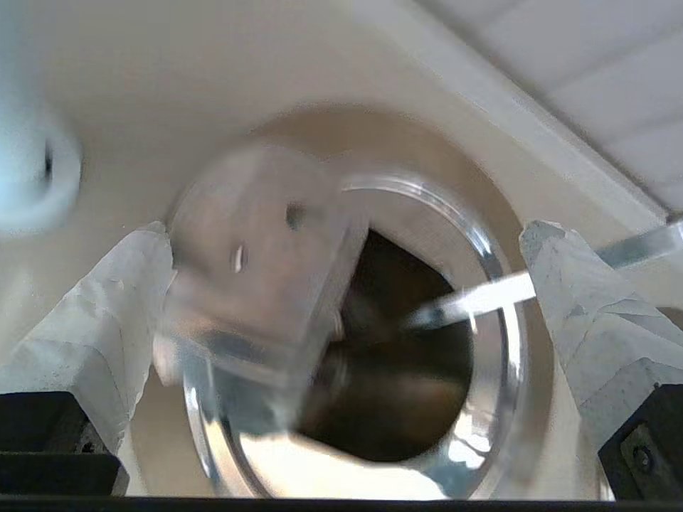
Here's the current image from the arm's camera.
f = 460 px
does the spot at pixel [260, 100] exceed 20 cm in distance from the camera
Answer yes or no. yes
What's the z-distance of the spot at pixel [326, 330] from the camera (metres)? approx. 0.267 m
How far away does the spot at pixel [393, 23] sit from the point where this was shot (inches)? approx. 12.9 in
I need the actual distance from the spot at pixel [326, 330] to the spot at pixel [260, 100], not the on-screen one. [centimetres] approx. 14.1 cm
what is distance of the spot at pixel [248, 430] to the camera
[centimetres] approx. 23.7 cm
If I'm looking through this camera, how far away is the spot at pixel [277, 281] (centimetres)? approx. 25.4 cm
